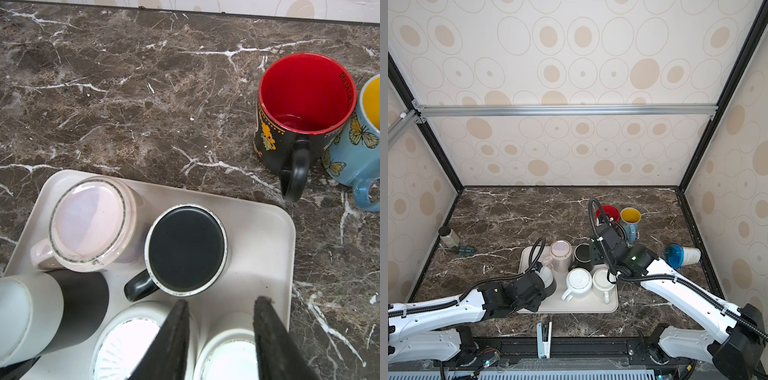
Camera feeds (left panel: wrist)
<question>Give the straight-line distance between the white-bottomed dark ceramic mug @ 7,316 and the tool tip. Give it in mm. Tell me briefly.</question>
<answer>Estimated at 218 millimetres.</answer>
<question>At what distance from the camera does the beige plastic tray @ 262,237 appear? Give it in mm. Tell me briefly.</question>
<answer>The camera is 289 millimetres from the beige plastic tray @ 262,237.</answer>
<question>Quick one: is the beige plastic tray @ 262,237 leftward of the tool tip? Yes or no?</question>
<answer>no</answer>
